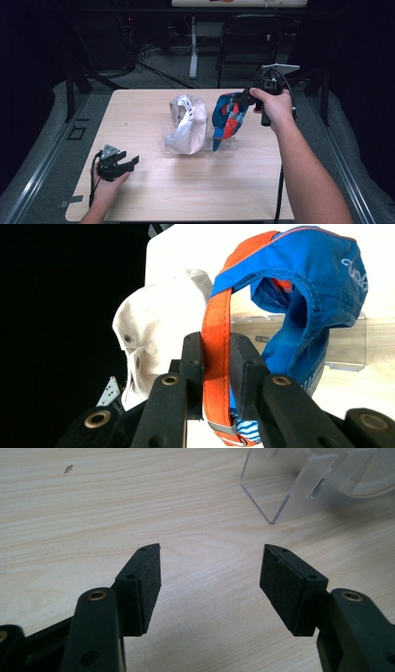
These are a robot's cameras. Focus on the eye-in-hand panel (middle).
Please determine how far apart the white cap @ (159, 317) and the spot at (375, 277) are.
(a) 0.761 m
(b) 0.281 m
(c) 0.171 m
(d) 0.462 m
(b)

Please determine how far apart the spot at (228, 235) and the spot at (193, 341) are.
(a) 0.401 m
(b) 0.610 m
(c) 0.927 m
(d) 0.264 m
(a)

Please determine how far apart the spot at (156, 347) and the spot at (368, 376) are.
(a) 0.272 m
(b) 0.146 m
(a)

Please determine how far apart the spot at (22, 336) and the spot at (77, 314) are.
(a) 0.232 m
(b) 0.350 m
(a)

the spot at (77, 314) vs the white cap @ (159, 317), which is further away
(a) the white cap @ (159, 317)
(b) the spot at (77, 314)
(b)

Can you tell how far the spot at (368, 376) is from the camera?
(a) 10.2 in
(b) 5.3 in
(a)

